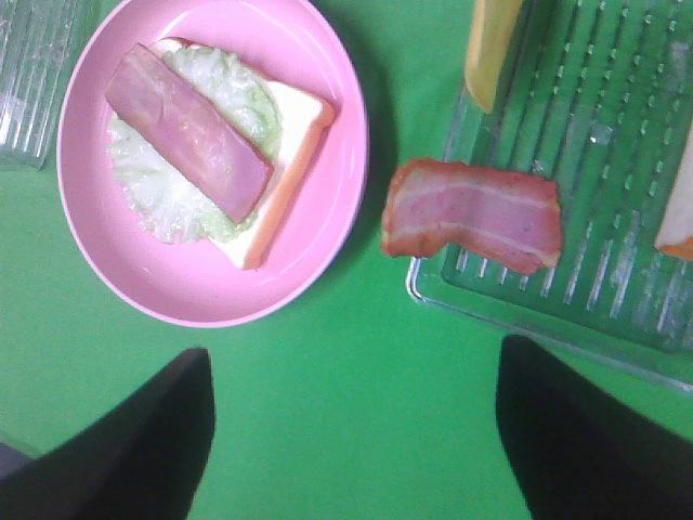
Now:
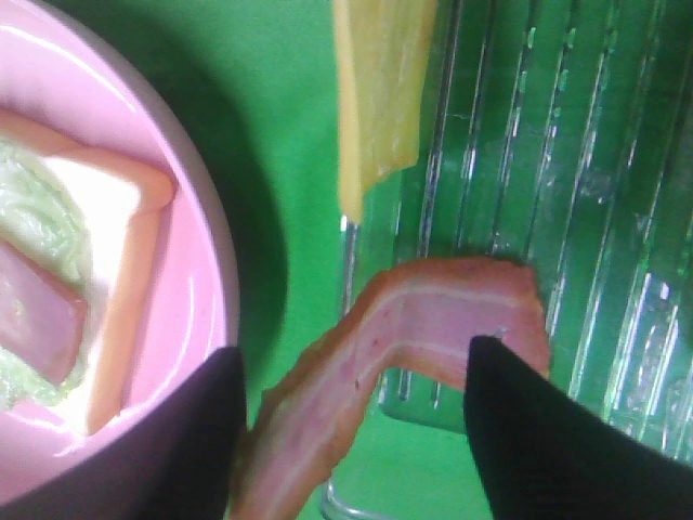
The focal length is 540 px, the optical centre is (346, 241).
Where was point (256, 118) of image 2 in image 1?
[394, 80]
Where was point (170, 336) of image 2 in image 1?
[308, 214]
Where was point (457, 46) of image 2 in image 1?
[525, 48]
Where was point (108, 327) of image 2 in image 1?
[277, 193]
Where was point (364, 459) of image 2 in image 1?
[423, 314]
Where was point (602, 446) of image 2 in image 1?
on the gripper
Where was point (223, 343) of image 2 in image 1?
[357, 197]
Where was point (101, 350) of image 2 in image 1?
[268, 208]
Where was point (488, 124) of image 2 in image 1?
[538, 94]
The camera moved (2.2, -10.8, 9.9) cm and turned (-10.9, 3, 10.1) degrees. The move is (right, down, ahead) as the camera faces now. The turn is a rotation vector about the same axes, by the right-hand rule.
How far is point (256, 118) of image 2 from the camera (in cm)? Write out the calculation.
Same point in image 1: (394, 80)
Lens distortion: small
Corrected for the turn = (394, 80) rotated by (10.9, -3, -10.1) degrees = (328, -43)
Shift in y = -43 − 118 = -161 px
Pixels from centre = -43 − 241 = -284 px
Depth = (focal length × move down − pixels from centre × move ahead) / shift = (540 × (-10.8) − (-284) × 9.9) / (-161) = (-5832 − (-2811.6)) / (-161) = -3020.4 / (-161) = 18.8 cm
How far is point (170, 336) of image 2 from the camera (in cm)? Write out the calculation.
Same point in image 1: (308, 214)
Lens distortion: small
Corrected for the turn = (308, 214) rotated by (10.9, -3, -10.1) degrees = (265, 119)
Shift in y = 119 − 336 = -217 px
Pixels from centre = 119 − 241 = -122 px
Depth = (focal length × move down − pixels from centre × move ahead) / shift = (540 × (-10.8) − (-122) × 9.9) / (-217) = (-5832 − (-1207.8)) / (-217) = -4624.2 / (-217) = 21.3 cm
